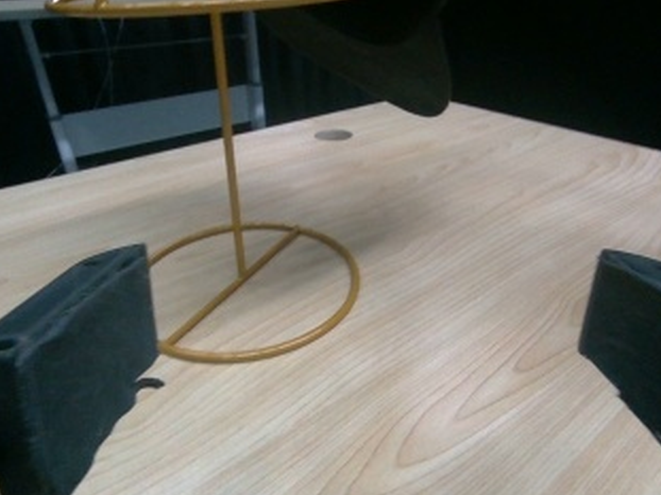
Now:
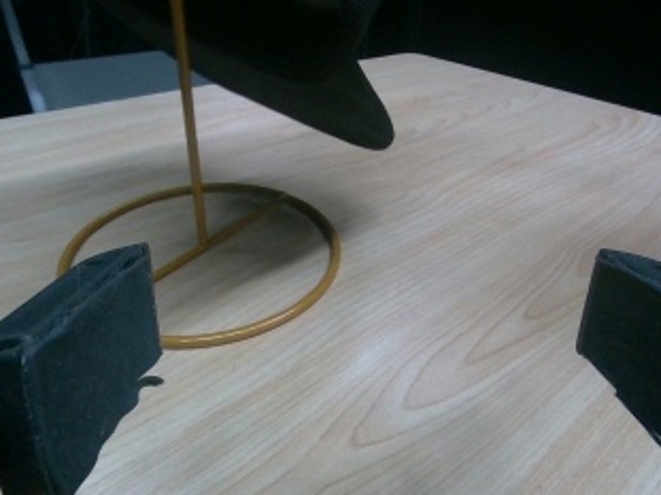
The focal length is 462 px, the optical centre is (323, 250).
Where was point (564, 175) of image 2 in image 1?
[561, 219]
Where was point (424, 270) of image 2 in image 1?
[420, 324]
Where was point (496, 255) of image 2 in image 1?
[490, 307]
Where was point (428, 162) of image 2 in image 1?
[428, 211]
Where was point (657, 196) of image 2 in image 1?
[653, 238]
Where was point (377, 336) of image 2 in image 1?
[373, 393]
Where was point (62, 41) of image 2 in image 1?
[88, 92]
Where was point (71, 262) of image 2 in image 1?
hidden
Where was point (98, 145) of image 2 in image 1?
[120, 205]
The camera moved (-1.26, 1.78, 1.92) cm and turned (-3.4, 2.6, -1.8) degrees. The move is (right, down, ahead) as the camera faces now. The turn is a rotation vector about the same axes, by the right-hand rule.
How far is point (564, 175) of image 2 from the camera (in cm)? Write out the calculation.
Same point in image 1: (561, 219)
Lens distortion: small
Corrected for the turn = (561, 219) rotated by (3.4, -2.6, 1.8) degrees = (537, 199)
Shift in x = 537 - 564 = -27 px
Pixels from centre = 537 - 323 = 214 px
Depth = (focal length · move right - pixels from centre · move ahead) / shift = (462 · (-1.26) - 214 · 1.92) / (-27) = (-582.12 - 410.88) / (-27) = -993 / (-27) = 36.8 cm
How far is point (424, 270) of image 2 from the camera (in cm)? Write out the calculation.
Same point in image 1: (420, 324)
Lens distortion: small
Corrected for the turn = (420, 324) rotated by (3.4, -2.6, 1.8) degrees = (396, 298)
Shift in x = 396 - 424 = -28 px
Pixels from centre = 396 - 323 = 73 px
Depth = (focal length · move right - pixels from centre · move ahead) / shift = (462 · (-1.26) - 73 · 1.92) / (-28) = (-582.12 - 140.16) / (-28) = -722.28 / (-28) = 25.8 cm
